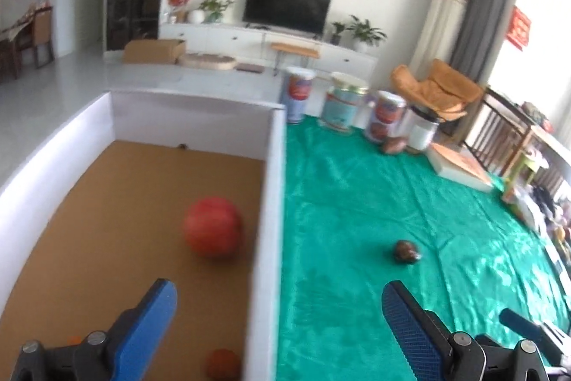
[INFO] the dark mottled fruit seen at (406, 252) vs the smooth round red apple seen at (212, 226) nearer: The smooth round red apple.
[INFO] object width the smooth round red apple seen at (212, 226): 6.3 centimetres.
